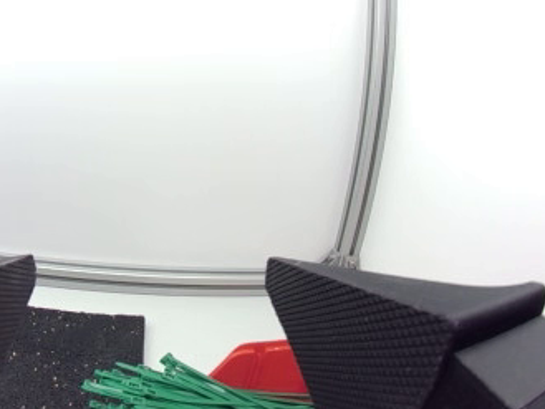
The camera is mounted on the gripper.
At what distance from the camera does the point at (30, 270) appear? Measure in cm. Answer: Roughly 8.7 cm.
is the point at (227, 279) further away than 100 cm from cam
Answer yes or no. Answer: No.
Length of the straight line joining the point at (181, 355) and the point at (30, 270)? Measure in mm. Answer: About 448 mm.
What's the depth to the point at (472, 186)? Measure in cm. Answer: Estimated at 44.6 cm.
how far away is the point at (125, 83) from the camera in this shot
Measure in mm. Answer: It's about 528 mm away.
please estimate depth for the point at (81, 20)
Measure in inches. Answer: Around 18.5 in.
